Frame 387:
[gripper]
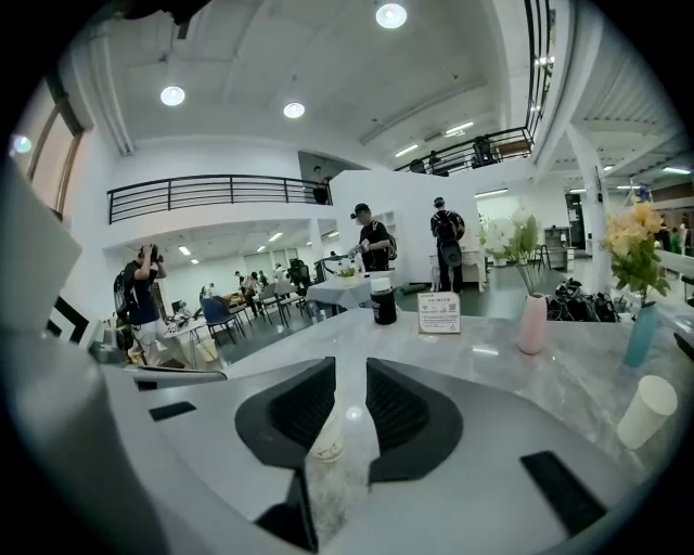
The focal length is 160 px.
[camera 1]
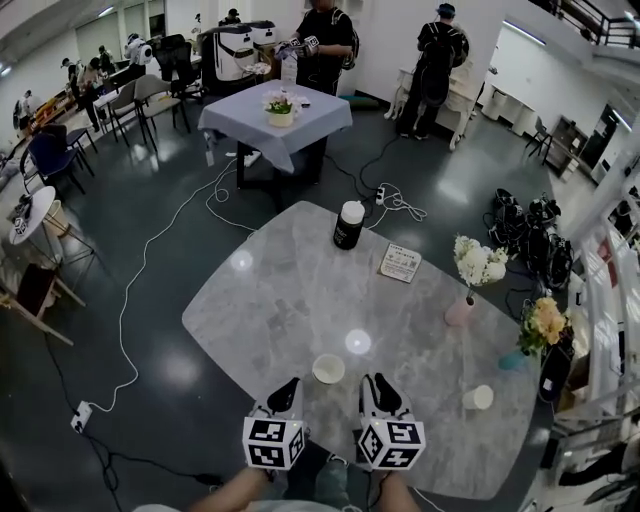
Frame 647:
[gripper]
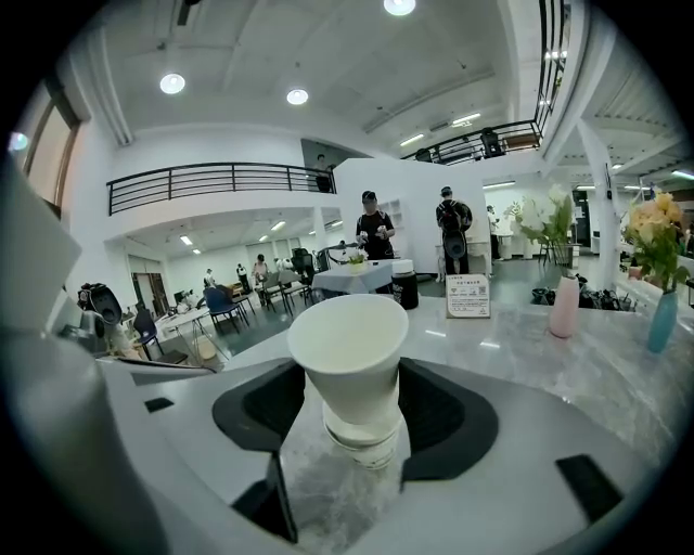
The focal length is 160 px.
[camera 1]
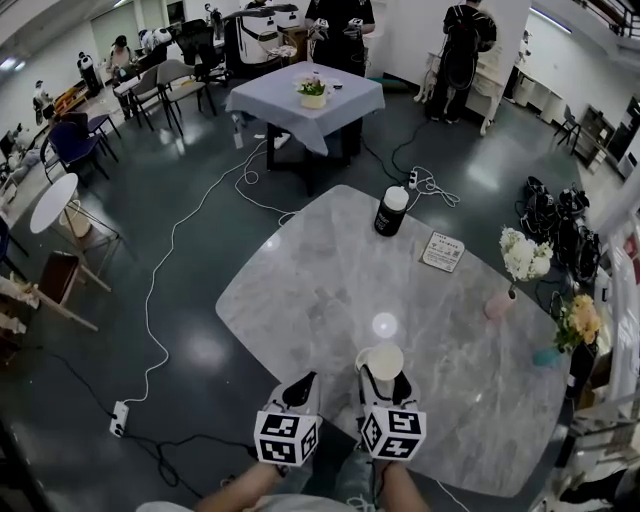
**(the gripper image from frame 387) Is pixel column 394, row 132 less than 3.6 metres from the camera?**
nope

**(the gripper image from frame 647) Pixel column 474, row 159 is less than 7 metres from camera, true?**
yep

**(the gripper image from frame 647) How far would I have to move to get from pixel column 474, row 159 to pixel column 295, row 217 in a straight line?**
5.54 metres

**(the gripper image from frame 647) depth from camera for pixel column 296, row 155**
4.17 metres

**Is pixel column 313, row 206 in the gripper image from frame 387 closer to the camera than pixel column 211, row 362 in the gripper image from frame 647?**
nope

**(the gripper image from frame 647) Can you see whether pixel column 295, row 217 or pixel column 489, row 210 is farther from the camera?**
pixel column 295, row 217

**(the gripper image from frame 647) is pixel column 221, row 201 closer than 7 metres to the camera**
yep

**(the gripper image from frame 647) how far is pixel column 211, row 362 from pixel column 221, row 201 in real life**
3.36 metres

